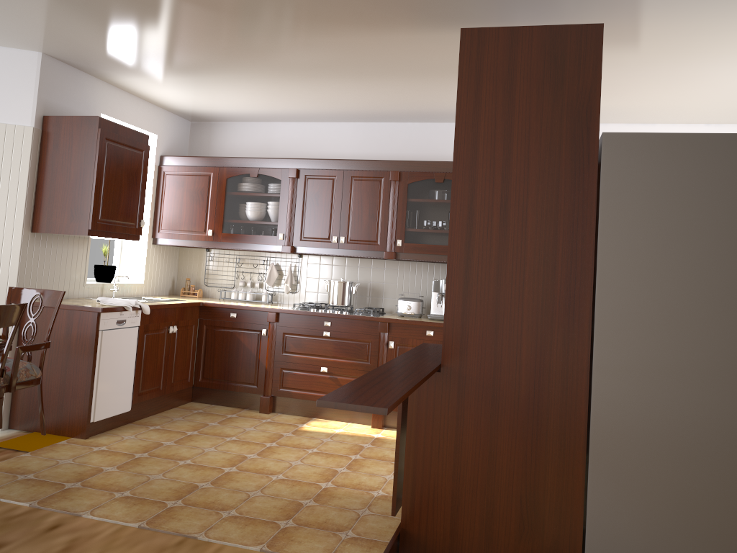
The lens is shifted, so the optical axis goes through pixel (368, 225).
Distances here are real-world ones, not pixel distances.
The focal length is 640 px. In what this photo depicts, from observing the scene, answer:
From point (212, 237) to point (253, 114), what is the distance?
1137mm

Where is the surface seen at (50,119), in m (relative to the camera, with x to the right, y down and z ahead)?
(-2.11, -0.70, 4.22)

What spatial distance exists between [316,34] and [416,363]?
1.97 meters

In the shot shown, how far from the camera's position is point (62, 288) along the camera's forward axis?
448 cm

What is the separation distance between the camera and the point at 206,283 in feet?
19.1

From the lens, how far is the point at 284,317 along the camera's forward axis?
4.98m

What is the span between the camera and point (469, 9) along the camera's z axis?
3.08 m

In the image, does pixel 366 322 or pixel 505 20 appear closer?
pixel 505 20

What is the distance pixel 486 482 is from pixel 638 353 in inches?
30.2

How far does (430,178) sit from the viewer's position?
490 cm

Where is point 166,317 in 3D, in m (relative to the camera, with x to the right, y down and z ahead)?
(-1.50, 0.68, 4.72)

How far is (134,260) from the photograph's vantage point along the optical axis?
17.8 ft

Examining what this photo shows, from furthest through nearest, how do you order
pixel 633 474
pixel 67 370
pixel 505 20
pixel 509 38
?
1. pixel 67 370
2. pixel 505 20
3. pixel 509 38
4. pixel 633 474

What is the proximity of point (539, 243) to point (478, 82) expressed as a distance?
70 cm

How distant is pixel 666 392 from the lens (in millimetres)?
2347

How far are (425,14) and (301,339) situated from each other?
274cm

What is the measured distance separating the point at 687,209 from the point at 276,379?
11.3 feet

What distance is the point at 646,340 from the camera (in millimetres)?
2378

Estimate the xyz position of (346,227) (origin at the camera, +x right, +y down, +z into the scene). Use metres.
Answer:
(-0.17, 0.01, 5.04)

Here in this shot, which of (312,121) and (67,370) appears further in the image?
(312,121)

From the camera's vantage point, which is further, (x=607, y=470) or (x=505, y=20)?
(x=505, y=20)

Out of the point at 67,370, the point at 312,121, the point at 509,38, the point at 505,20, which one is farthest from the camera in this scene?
the point at 312,121

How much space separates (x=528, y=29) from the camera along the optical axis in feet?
8.49
